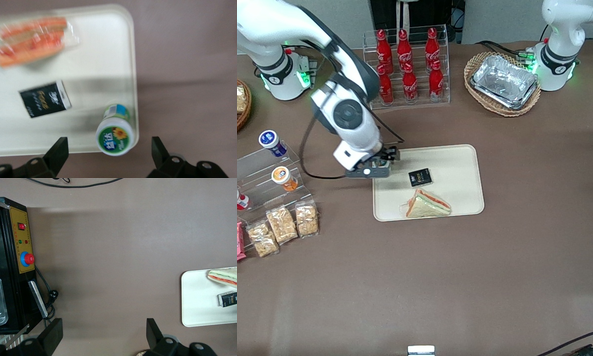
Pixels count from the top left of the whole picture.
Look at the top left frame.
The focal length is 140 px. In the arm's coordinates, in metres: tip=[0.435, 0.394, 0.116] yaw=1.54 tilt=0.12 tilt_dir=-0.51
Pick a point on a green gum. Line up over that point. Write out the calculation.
Green gum: pixel (113, 138)
Spot straight below the gripper: (115, 117)
Offset right in the image ≈ -0.001 m
Offset up in the image ≈ -0.027 m
Image right, in the arm's axes = (cos(yaw), sin(yaw)) = (cos(1.54), sin(1.54)) = (0.031, 1.000)
Image up, in the arm's axes = (-sin(yaw), cos(yaw)) = (-1.000, 0.031)
Move = offset right · image right + offset up · image up = -0.001 · (0.031, 1.000) + (-0.027) · (-1.000, 0.031) = (0.027, -0.002) m
Target = tip + move = (0.435, 0.394) + (0.027, -0.002) = (0.462, 0.392) m
Length of the move = √(0.027² + (-0.002)²) = 0.027 m
Already lined up (within 0.02 m)? 0.027 ≥ 0.02, so no
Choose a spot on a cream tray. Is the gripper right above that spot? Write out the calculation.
Cream tray: pixel (92, 48)
Spot straight below the gripper: (115, 117)
Offset right in the image ≈ -0.043 m
Offset up in the image ≈ 0.100 m
Image right, in the arm's axes = (cos(yaw), sin(yaw)) = (cos(1.54), sin(1.54)) = (0.031, 1.000)
Image up, in the arm's axes = (-sin(yaw), cos(yaw)) = (-1.000, 0.031)
Move = offset right · image right + offset up · image up = -0.043 · (0.031, 1.000) + 0.100 · (-1.000, 0.031) = (-0.101, -0.040) m
Target = tip + move = (0.435, 0.394) + (-0.101, -0.040) = (0.334, 0.354) m
Length of the move = √((-0.101)² + (-0.040)²) = 0.109 m
Lined up (within 0.02 m)? 0.109 ≥ 0.02, so no
